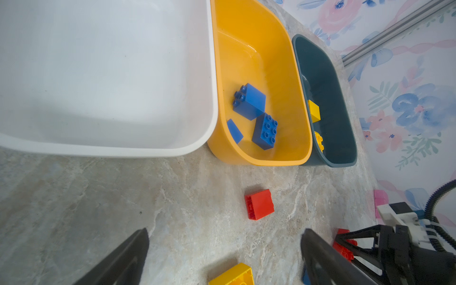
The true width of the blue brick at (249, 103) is 2 inches.
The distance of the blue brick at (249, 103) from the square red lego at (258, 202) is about 5 inches.
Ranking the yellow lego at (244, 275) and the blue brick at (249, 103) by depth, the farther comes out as the blue brick.
